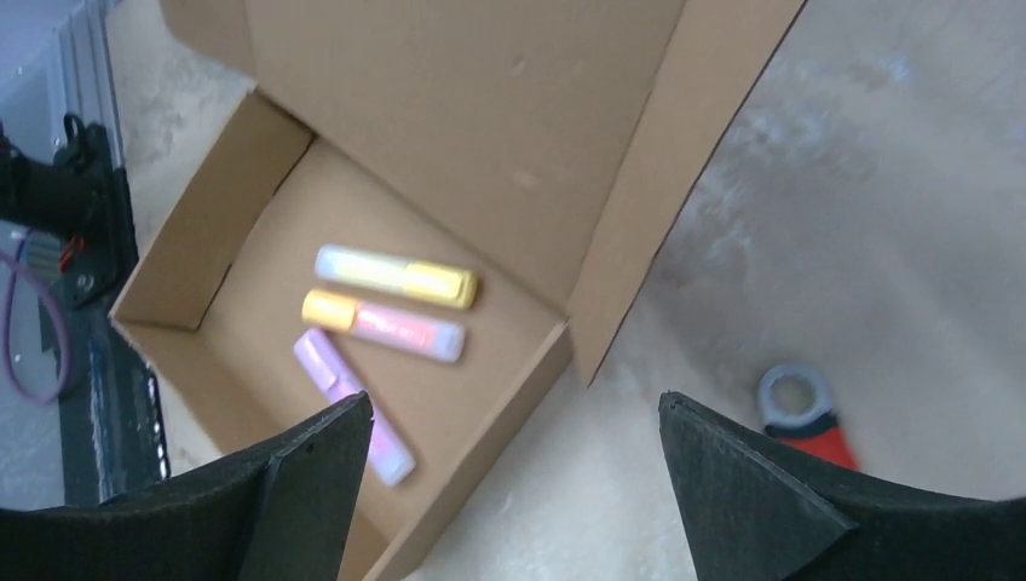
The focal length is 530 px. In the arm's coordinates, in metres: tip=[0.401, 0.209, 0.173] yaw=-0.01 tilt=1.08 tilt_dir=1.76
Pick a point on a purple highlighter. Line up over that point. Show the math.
Purple highlighter: pixel (333, 375)
Where the gripper would land: (620, 406)
Gap right in the image ≈ -0.185 m
Gap up in the image ≈ 0.022 m
Image right, in the arm's axes = (cos(yaw), sin(yaw)) = (cos(-0.01), sin(-0.01)) = (1.000, -0.010)
Image up, in the arm's axes = (-sin(yaw), cos(yaw)) = (0.010, 1.000)
Move = gap right · image right + gap up · image up = -0.185 · (1.000, -0.010) + 0.022 · (0.010, 1.000) = (-0.185, 0.024) m
Goal = tip + move = (0.401, 0.209) + (-0.185, 0.024) = (0.216, 0.233) m
Length of the move = √((-0.185)² + 0.024²) = 0.187 m
Lined up already (within 0.02 m)? 0.187 ≥ 0.02, so no
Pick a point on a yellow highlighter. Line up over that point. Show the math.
Yellow highlighter: pixel (425, 281)
Where the gripper would land: (620, 406)
Gap right in the image ≈ -0.114 m
Gap up in the image ≈ 0.078 m
Image right, in the arm's axes = (cos(yaw), sin(yaw)) = (cos(-0.01), sin(-0.01)) = (1.000, -0.010)
Image up, in the arm's axes = (-sin(yaw), cos(yaw)) = (0.010, 1.000)
Move = gap right · image right + gap up · image up = -0.114 · (1.000, -0.010) + 0.078 · (0.010, 1.000) = (-0.113, 0.079) m
Goal = tip + move = (0.401, 0.209) + (-0.113, 0.079) = (0.288, 0.288) m
Length of the move = √((-0.113)² + 0.079²) = 0.138 m
Lined up already (within 0.02 m)? 0.138 ≥ 0.02, so no
